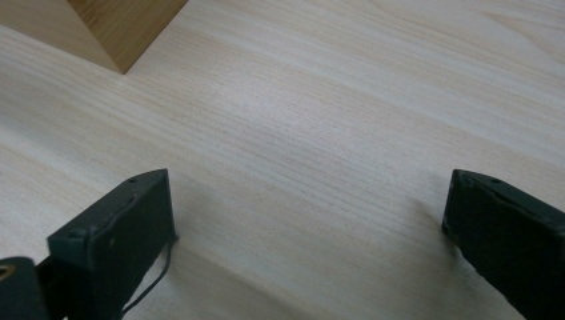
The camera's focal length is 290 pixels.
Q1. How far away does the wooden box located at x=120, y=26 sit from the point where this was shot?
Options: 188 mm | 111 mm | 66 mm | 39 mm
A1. 111 mm

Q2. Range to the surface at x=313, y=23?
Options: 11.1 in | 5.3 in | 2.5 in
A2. 5.3 in

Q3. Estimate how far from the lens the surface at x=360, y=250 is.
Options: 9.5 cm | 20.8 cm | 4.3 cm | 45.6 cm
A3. 9.5 cm

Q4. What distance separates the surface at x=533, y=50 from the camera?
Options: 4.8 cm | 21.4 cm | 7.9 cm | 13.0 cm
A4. 13.0 cm

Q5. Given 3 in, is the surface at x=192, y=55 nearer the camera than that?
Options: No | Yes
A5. No

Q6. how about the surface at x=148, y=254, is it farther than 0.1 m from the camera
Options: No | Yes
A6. No

